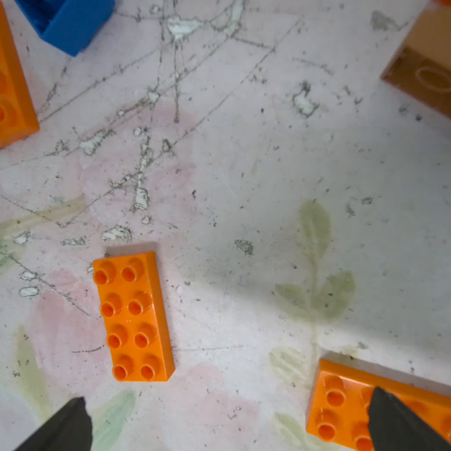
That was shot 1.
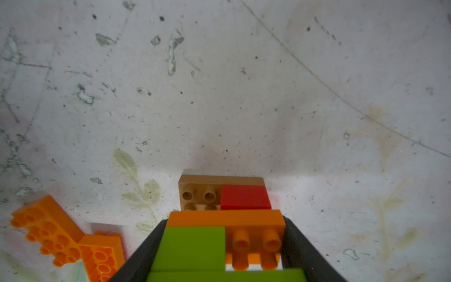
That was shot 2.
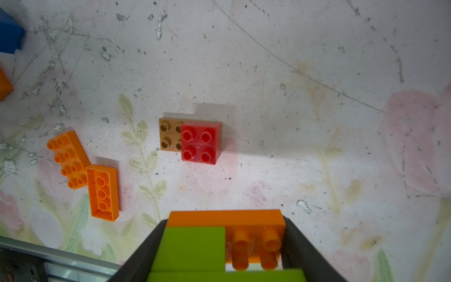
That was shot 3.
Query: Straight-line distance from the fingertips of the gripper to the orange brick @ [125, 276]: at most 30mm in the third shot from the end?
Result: No
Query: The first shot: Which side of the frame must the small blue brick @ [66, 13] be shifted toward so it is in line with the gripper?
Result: Right
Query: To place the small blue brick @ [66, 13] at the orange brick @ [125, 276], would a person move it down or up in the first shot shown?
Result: Down
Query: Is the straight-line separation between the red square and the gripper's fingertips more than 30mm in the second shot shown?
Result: No
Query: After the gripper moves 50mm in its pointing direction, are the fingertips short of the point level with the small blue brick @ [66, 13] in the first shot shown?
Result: Yes
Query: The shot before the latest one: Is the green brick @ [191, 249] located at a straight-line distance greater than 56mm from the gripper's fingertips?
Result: No
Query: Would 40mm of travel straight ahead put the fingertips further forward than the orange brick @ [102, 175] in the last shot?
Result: No
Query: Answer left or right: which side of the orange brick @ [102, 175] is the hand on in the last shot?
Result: Right
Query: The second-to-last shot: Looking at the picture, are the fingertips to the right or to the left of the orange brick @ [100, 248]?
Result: Right
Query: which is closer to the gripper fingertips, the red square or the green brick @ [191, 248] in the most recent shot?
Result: The green brick
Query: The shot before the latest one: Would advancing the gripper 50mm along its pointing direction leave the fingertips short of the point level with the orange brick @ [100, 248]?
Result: No
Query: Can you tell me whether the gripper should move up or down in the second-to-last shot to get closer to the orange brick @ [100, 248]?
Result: Down
